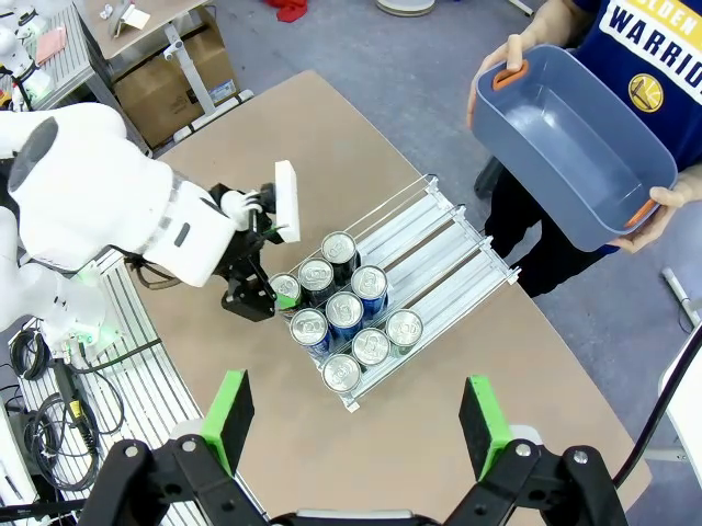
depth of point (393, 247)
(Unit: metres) 0.706
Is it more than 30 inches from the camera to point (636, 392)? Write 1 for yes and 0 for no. 1
